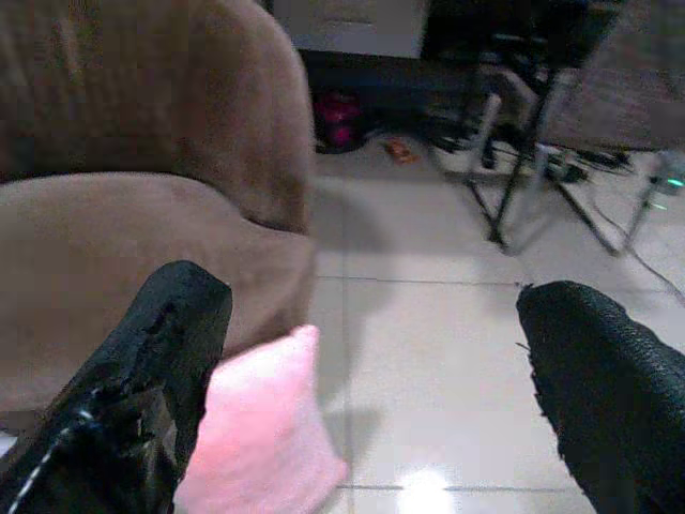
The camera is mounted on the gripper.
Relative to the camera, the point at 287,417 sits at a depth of 0.596 meters.
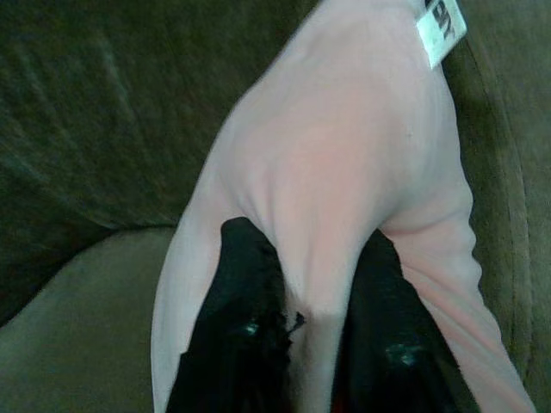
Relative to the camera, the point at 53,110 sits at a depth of 0.380 meters.
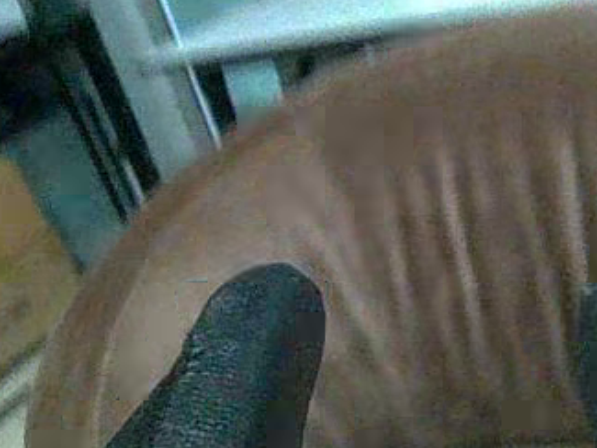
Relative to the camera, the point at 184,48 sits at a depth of 0.991 meters.
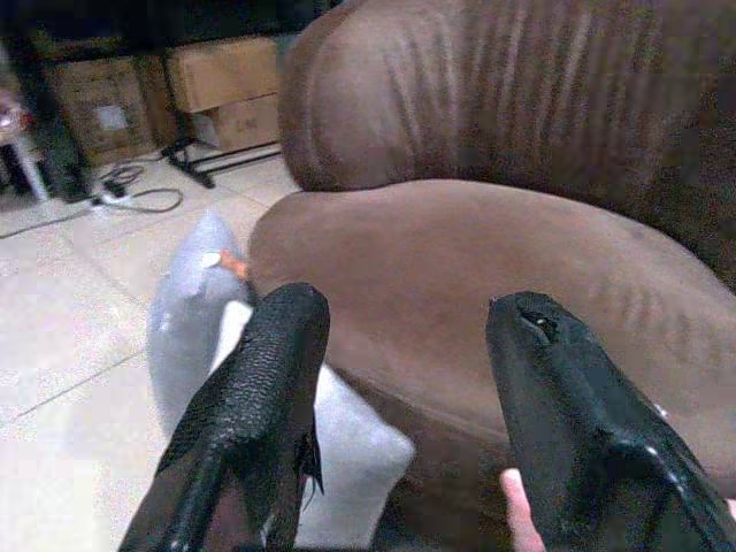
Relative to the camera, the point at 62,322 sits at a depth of 1.109 meters.
